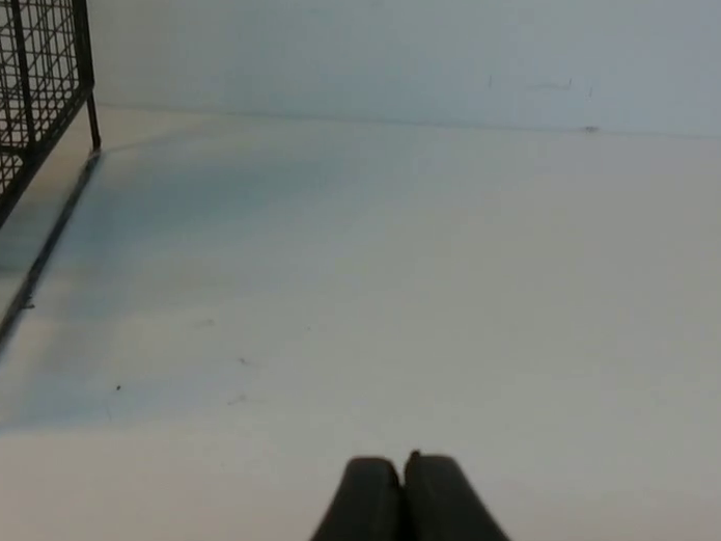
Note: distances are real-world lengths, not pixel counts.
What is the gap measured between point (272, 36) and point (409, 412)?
0.294m

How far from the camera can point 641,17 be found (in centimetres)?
56.5

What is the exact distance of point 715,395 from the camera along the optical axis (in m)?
0.398

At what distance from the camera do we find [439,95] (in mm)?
599

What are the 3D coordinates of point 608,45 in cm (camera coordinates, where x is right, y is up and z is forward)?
(15.1, 13.7, 57.5)

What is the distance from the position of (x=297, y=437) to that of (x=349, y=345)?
6.3cm

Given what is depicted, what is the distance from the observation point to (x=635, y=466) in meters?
0.361

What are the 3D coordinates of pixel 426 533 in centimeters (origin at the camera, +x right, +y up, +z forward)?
(0.7, -2.6, 9.4)

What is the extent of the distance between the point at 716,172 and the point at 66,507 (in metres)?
0.422

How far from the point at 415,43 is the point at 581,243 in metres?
0.172

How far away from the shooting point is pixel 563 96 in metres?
0.596

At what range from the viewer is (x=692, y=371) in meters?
0.410

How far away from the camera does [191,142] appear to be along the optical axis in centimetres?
57.9

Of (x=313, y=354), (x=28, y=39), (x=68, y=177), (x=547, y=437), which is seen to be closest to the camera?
(x=547, y=437)

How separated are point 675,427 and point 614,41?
0.924 ft

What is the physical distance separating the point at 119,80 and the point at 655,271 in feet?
1.150

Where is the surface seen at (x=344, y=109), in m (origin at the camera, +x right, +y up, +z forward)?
(-0.010, 0.104, 0.608)

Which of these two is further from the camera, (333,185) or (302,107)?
(302,107)

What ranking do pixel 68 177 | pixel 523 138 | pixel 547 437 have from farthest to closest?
pixel 523 138 > pixel 68 177 > pixel 547 437

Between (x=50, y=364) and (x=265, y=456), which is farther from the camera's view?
(x=50, y=364)

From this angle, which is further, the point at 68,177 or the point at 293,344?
the point at 68,177

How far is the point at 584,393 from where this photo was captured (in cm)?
39.6

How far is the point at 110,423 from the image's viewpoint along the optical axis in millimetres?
372
